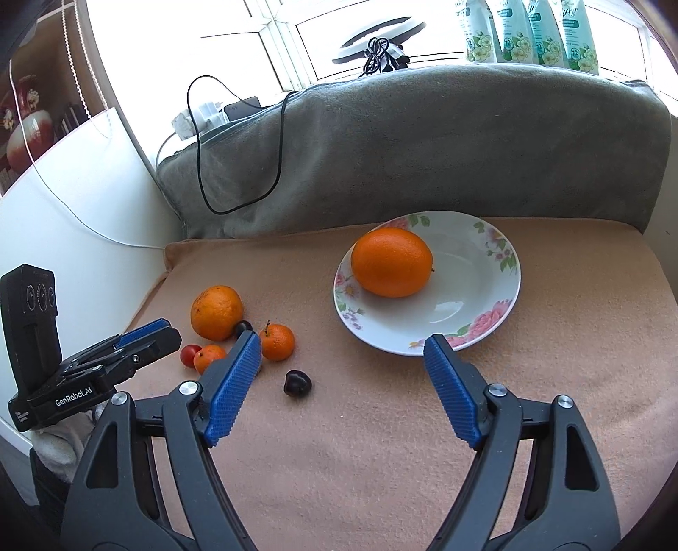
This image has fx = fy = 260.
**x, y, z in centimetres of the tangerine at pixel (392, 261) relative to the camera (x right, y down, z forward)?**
(4.4, -0.5, 21.9)

